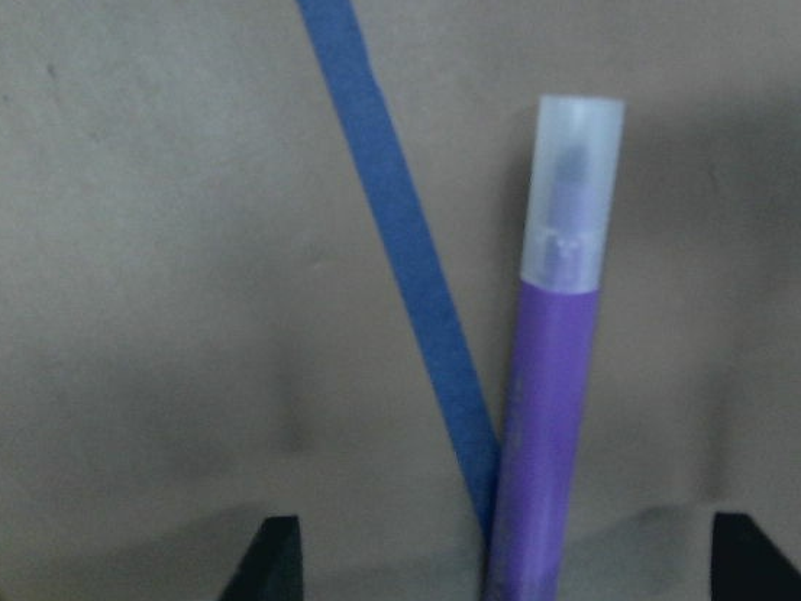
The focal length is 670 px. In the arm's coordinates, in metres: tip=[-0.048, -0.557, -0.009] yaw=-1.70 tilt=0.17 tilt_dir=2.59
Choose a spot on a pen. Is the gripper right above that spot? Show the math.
Pen: at (548, 423)
Where the gripper would land: (508, 521)
Error right in the picture ≈ 0.008 m
Error up in the picture ≈ 0.033 m
Picture right, in the arm's axes = (cos(yaw), sin(yaw)) = (cos(-1.70), sin(-1.70)) = (-0.129, -0.992)
Picture up, in the arm's axes = (-sin(yaw), cos(yaw)) = (0.992, -0.129)
Move = error right * picture right + error up * picture up = 0.008 * (-0.129, -0.992) + 0.033 * (0.992, -0.129) = (0.032, -0.012) m
Goal = tip + move = (-0.048, -0.557) + (0.032, -0.012) = (-0.016, -0.569) m
Length of the move = sqrt(0.032^2 + (-0.012)^2) = 0.034 m
Lined up (within 0.02 m)? 0.034 >= 0.02, so no
